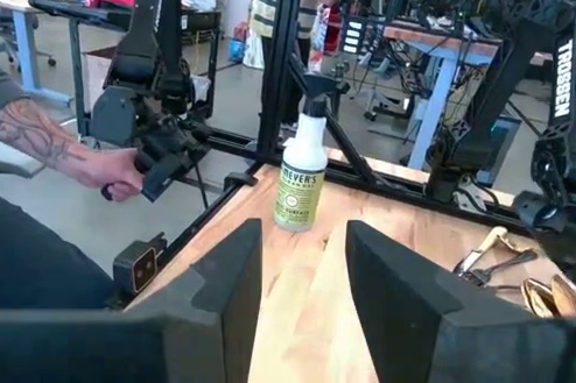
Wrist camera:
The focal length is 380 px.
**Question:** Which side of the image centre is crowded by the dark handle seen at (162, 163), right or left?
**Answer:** Left.

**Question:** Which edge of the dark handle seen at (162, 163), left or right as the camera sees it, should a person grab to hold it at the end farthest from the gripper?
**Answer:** Left.

